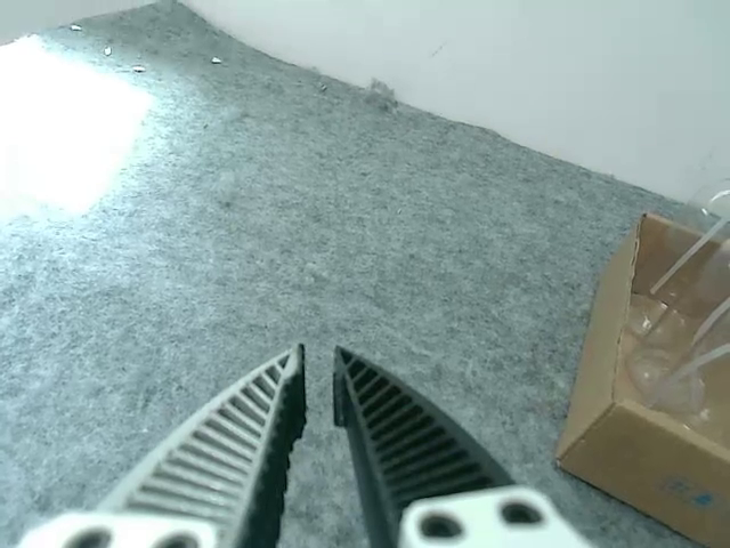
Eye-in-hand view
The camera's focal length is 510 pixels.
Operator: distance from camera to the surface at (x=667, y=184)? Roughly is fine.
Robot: 43cm
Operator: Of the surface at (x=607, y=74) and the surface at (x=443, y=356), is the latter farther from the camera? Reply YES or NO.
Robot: NO
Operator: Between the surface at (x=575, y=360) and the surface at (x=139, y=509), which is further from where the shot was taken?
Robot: the surface at (x=575, y=360)
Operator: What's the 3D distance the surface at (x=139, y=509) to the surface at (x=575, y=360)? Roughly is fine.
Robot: 22cm
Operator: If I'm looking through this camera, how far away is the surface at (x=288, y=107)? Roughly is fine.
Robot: 37cm
